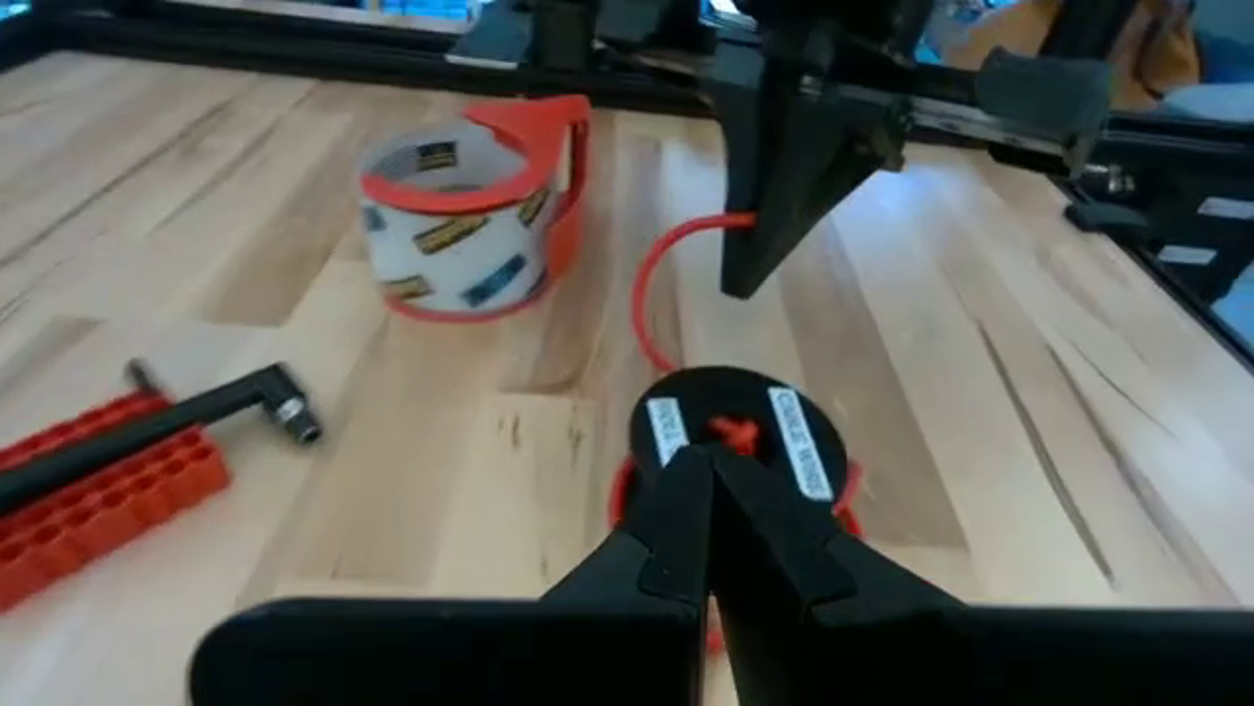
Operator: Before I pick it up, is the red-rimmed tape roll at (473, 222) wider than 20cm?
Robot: No.
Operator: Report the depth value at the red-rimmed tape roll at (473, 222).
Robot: 24.5cm.
